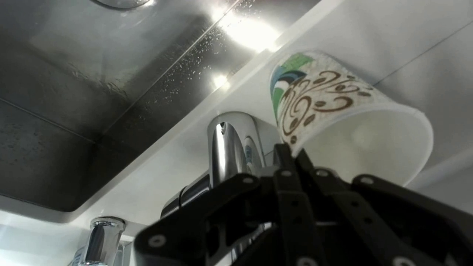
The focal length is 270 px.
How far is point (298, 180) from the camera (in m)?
0.12
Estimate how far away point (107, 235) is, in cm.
36.6
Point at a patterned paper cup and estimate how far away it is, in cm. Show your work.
Pixel: (391, 144)
Edge pixels: (270, 81), (419, 171)
Span in pixels = √((419 − 270)² + (171 − 81)²) = 174 px
Physical span ≈ 12.4 cm
Depth = focal length × physical span / span in pixels = 270 × 12.4 / 174 = 19.2 cm
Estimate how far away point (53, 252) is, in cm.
42.5
